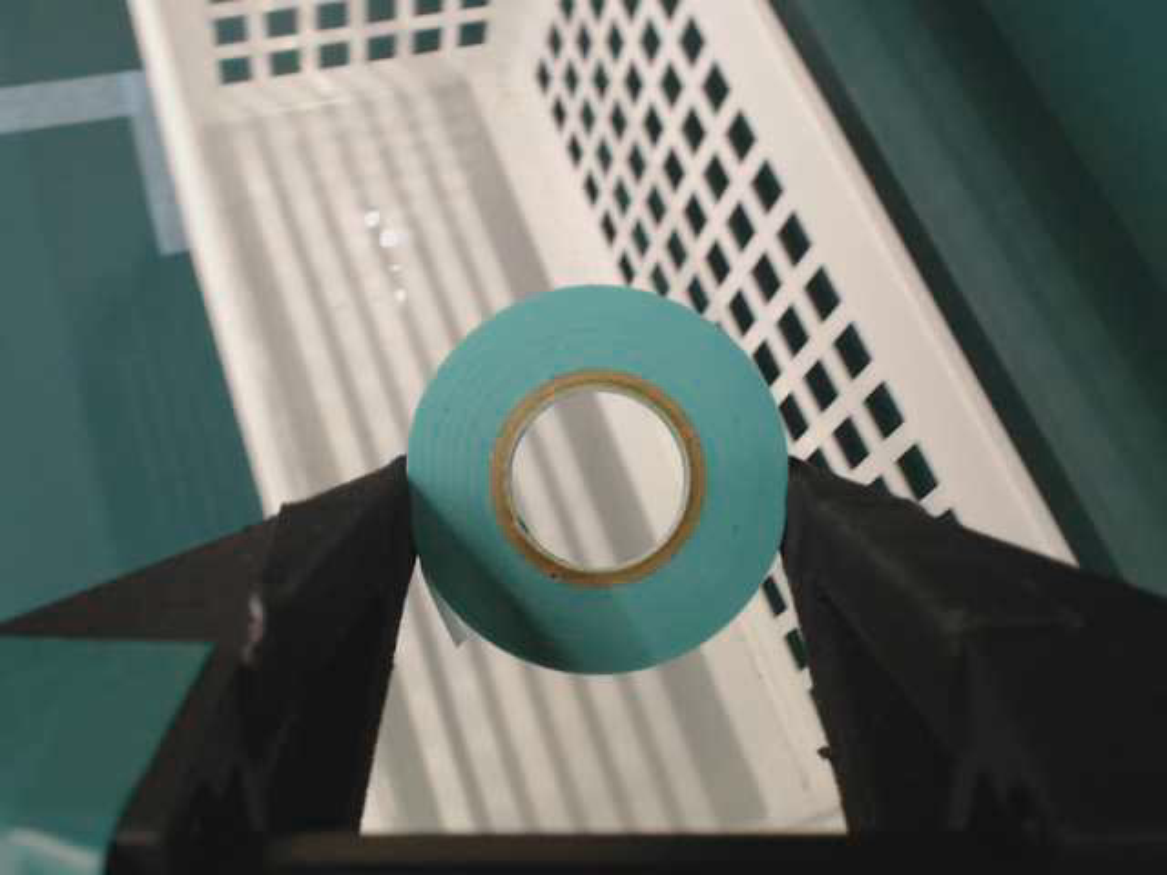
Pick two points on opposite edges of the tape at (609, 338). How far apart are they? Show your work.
Actual size ~ 5.1 cm
Edges: (597, 287), (597, 671)
Size in the image = 671 - 287 = 384 px
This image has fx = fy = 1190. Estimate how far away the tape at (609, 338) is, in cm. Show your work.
Distance = focal length * actual size / size in the image = 1190 * 5.1 / 384 = 15.8 cm
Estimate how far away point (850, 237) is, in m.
0.26
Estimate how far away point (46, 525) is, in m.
0.32
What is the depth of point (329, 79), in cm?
39.3
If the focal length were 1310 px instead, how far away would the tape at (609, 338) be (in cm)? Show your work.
Distance = focal length * actual size / size in the image = 1310 * 5.1 / 384 = 17.4 cm
